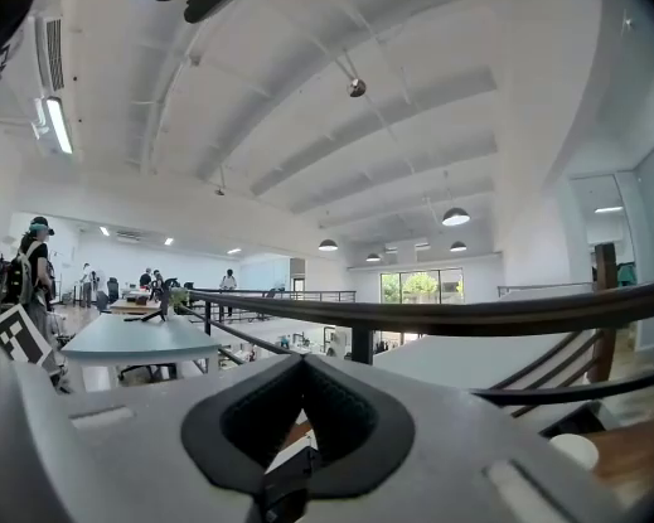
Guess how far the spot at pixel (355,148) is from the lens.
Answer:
3.263 metres.
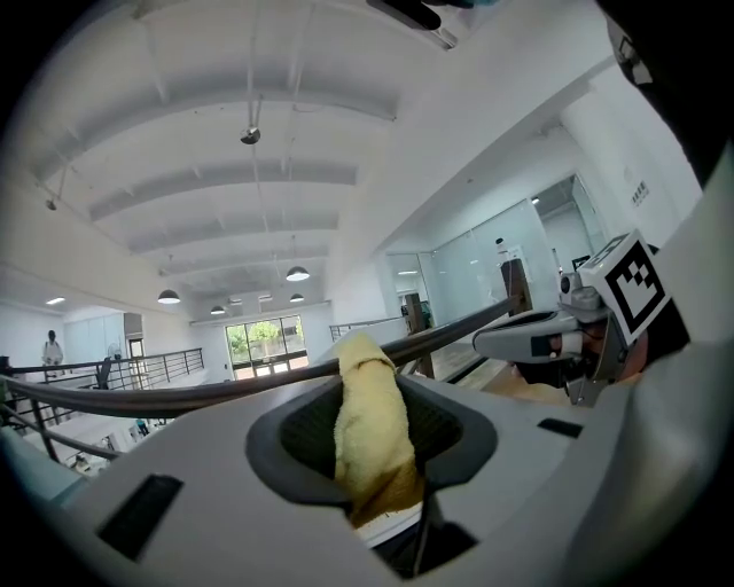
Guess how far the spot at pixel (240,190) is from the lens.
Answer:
2.406 metres.
